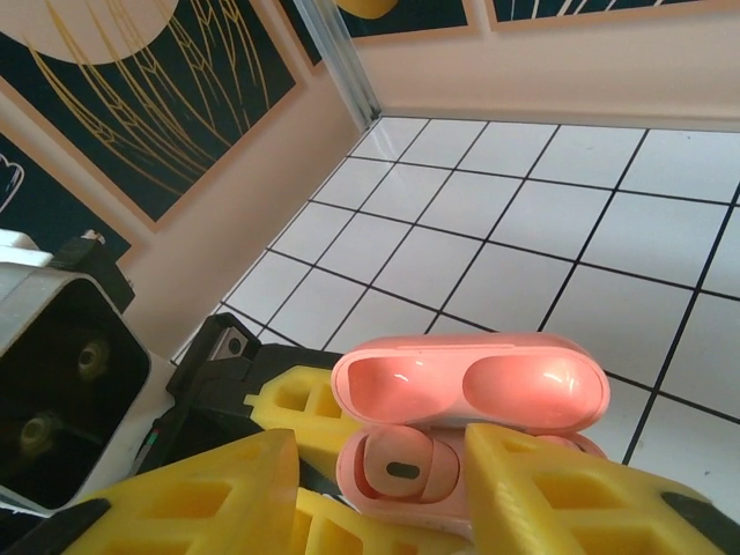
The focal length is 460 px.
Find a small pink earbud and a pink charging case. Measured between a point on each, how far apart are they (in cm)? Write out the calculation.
Small pink earbud: at (407, 465), depth ≈ 10.6 cm
Pink charging case: at (535, 384), depth ≈ 9.7 cm
Offset across the image ≈ 3.4 cm
Depth offset = 10.6 - 9.7 = 0.9 cm
Distance = √(offset across the image² + depth offset²) = √(3.4² + 0.9²) = 3.5 cm
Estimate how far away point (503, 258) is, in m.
0.479
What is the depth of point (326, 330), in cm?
52.1
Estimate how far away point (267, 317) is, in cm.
57.4
